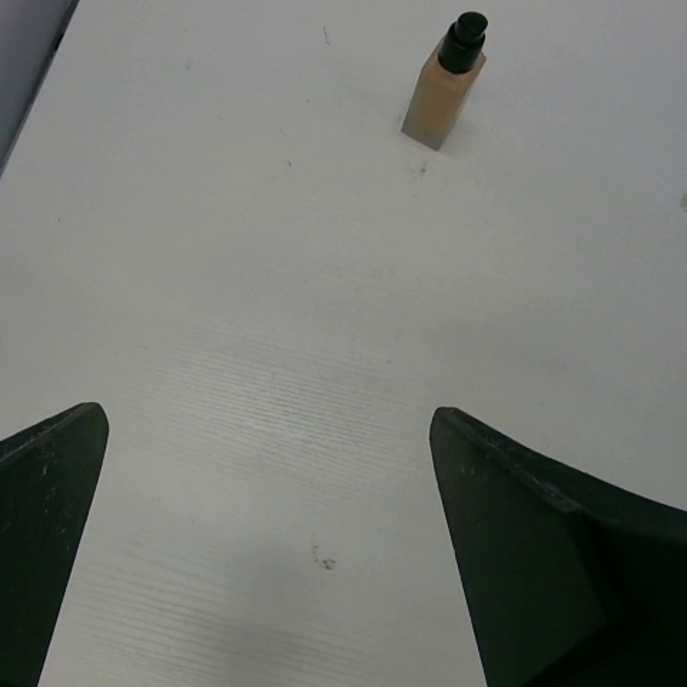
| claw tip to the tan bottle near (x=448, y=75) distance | 284 mm |
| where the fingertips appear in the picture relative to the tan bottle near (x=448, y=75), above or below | below |
